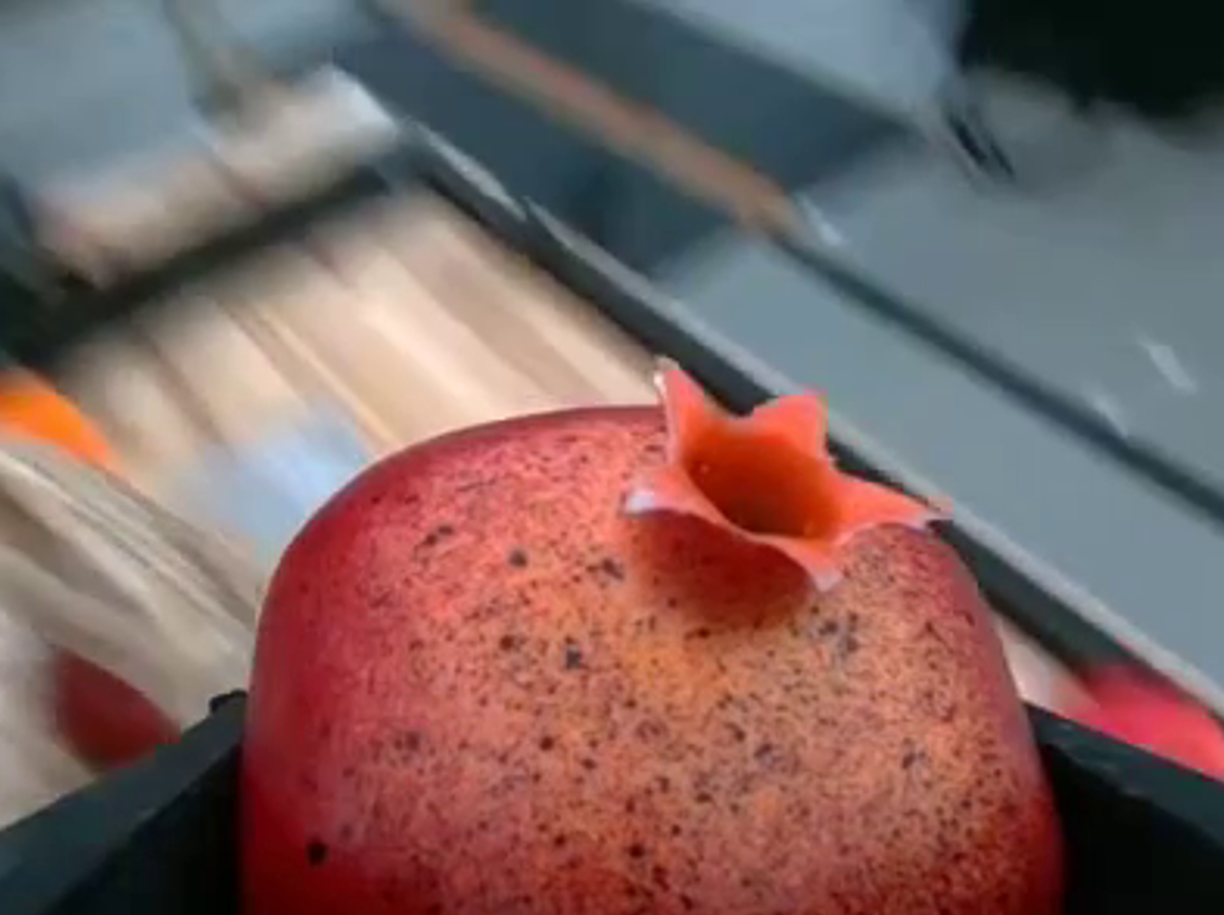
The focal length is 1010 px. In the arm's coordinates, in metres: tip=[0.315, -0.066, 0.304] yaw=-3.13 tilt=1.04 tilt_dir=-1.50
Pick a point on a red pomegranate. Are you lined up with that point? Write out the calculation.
Red pomegranate: pixel (655, 826)
Spot straight below the gripper: (644, 734)
Offset right in the image ≈ 0.001 m
Offset up in the image ≈ -0.023 m
Image right, in the arm's axes = (cos(yaw), sin(yaw)) = (cos(-3.13), sin(-3.13)) = (-1.000, -0.012)
Image up, in the arm's axes = (-sin(yaw), cos(yaw)) = (0.012, -1.000)
Move = offset right × image right + offset up × image up = 0.001 × (-1.000, -0.012) + (-0.023) × (0.012, -1.000) = (-0.001, 0.023) m
New position = tip + move = (0.315, -0.066) + (-0.001, 0.023) = (0.314, -0.043) m
Length of the move = √((-0.001)² + 0.023²) = 0.023 m
Lined up (within 0.02 m)? 0.023 ≥ 0.02, so no
